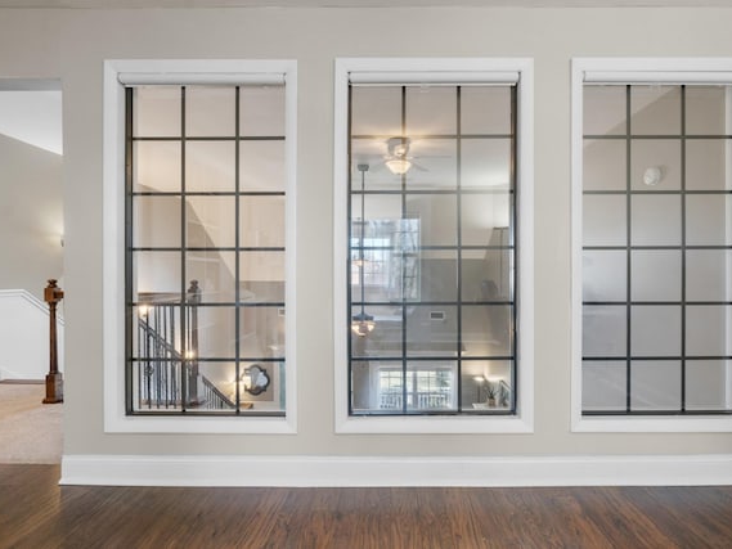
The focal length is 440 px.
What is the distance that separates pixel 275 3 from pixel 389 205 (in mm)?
1199

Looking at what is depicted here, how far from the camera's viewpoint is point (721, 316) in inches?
93.5

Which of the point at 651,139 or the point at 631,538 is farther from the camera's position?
the point at 651,139

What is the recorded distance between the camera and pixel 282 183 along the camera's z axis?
8.03 ft

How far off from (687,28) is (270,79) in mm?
2219

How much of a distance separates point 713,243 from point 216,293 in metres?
2.79

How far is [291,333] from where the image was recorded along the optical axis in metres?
2.35

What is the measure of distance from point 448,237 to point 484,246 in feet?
0.67

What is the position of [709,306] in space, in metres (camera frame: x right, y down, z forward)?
(1.92, 0.18, 2.38)

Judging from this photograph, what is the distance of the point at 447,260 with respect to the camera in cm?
241

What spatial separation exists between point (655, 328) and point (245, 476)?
7.85 feet

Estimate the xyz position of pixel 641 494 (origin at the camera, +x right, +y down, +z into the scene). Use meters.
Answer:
(1.41, 1.13, 2.19)

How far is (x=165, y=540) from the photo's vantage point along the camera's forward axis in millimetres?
1902

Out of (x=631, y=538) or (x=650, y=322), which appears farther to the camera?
(x=650, y=322)

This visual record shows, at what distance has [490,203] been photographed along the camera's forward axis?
7.86 ft

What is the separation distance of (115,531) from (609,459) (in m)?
2.44

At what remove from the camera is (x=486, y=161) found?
2.39 m

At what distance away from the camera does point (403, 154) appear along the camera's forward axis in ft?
7.87

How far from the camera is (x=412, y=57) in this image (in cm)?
229

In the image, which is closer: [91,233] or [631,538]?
[631,538]

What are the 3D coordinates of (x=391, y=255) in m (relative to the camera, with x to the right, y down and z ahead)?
(0.15, -0.11, 2.43)
